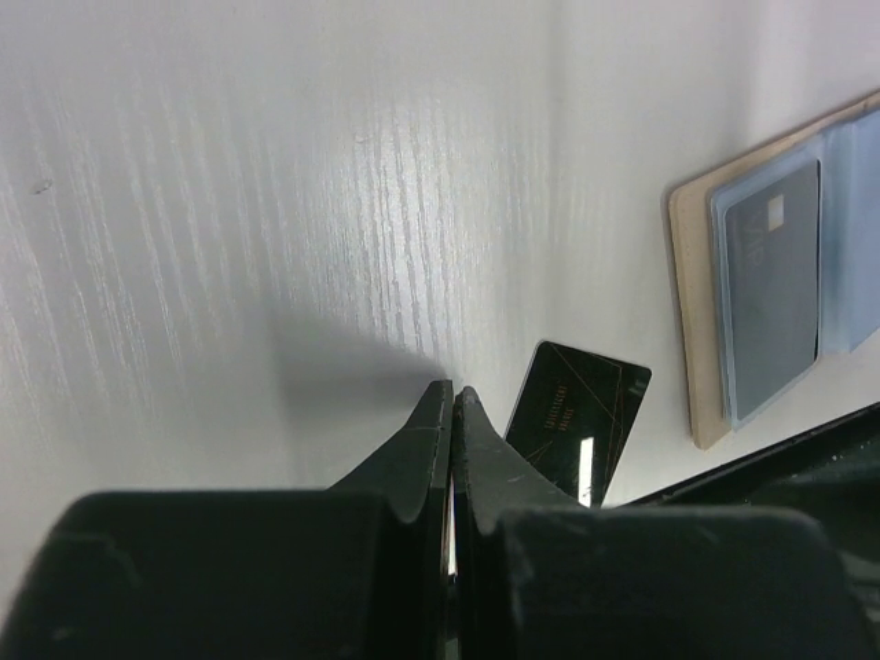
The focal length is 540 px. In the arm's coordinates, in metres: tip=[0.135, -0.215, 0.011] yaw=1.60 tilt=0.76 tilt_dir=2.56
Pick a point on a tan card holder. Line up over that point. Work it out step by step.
Tan card holder: at (695, 315)
Where the gripper would land: (445, 396)
Gap right in the picture ≈ 0.093 m
Gap up in the picture ≈ 0.014 m
Picture right, in the arm's axes = (cos(yaw), sin(yaw)) = (cos(1.60), sin(1.60)) = (-0.029, 1.000)
Picture up, in the arm's axes = (-sin(yaw), cos(yaw)) = (-1.000, -0.029)
Move = gap right · picture right + gap up · picture up = 0.093 · (-0.029, 1.000) + 0.014 · (-1.000, -0.029) = (-0.017, 0.093) m
New position = tip + move = (0.135, -0.215) + (-0.017, 0.093) = (0.118, -0.122) m
Length of the move = √((-0.017)² + 0.093²) = 0.095 m
Lined up before moving (within 0.02 m)? 0.095 ≥ 0.02, so no
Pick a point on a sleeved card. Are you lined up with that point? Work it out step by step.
Sleeved card: at (770, 289)
Where the gripper would land: (445, 396)
Gap right in the picture ≈ 0.129 m
Gap up in the picture ≈ 0.020 m
Picture right, in the arm's axes = (cos(yaw), sin(yaw)) = (cos(1.60), sin(1.60)) = (-0.029, 1.000)
Picture up, in the arm's axes = (-sin(yaw), cos(yaw)) = (-1.000, -0.029)
Move = gap right · picture right + gap up · picture up = 0.129 · (-0.029, 1.000) + 0.020 · (-1.000, -0.029) = (-0.024, 0.128) m
New position = tip + move = (0.135, -0.215) + (-0.024, 0.128) = (0.111, -0.087) m
Length of the move = √((-0.024)² + 0.128²) = 0.130 m
Lined up (within 0.02 m)? 0.130 ≥ 0.02, so no
